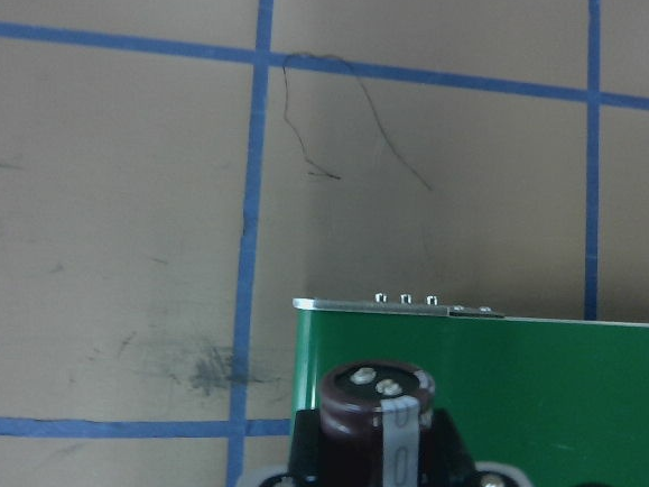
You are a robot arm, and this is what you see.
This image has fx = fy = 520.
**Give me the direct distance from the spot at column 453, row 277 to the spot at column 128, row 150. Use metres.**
0.229m

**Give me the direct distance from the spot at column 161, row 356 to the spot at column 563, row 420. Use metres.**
0.241m

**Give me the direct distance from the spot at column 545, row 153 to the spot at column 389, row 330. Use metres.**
0.192m

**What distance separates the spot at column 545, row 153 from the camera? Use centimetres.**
37.1cm

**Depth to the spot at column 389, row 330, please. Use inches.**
10.9in

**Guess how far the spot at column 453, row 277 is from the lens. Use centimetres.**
35.4cm

